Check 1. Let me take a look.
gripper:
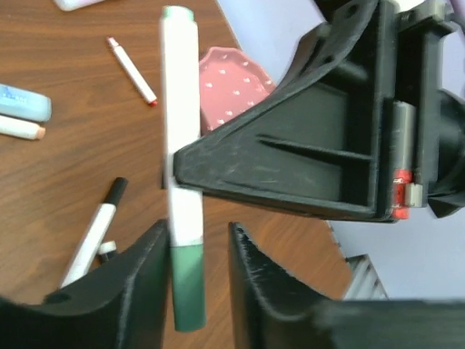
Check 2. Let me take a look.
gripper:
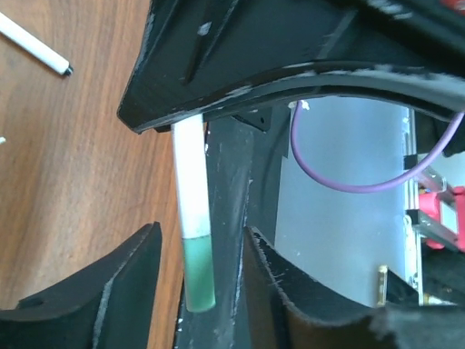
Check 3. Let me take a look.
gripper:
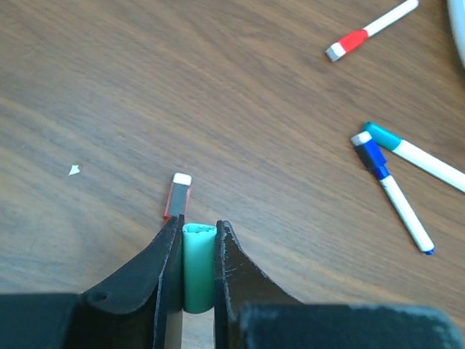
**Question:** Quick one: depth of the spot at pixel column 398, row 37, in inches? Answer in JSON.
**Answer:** {"estimate_in": 12.6}

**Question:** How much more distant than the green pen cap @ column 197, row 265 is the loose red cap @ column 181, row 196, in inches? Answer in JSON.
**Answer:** {"estimate_in": 4.4}

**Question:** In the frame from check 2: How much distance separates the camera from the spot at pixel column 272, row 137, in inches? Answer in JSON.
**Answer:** {"estimate_in": 16.3}

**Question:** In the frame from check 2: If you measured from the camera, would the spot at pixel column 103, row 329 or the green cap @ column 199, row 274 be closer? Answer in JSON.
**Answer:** {"estimate": "spot at pixel column 103, row 329"}

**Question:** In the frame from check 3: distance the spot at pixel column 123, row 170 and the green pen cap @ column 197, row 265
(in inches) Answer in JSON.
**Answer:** {"estimate_in": 5.3}

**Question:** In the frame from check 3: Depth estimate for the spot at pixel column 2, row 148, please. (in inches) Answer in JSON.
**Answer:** {"estimate_in": 8.5}

